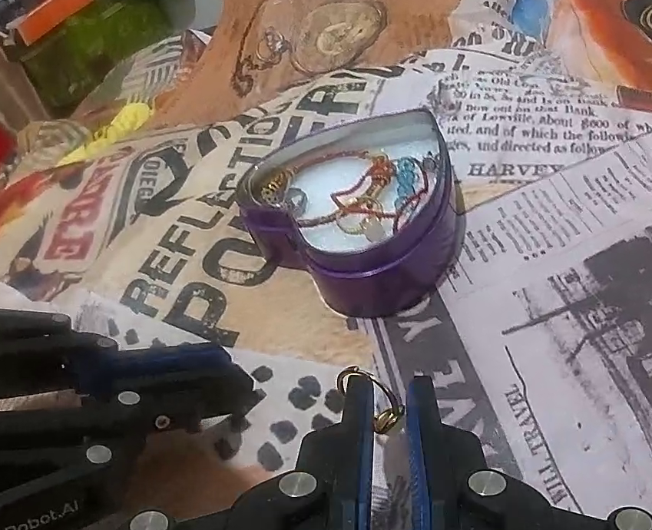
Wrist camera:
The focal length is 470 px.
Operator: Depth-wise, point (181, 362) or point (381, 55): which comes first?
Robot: point (181, 362)
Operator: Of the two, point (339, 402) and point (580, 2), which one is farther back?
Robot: point (580, 2)
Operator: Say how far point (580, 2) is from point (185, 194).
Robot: around 51.9 cm
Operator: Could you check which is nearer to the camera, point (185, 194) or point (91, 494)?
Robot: point (91, 494)
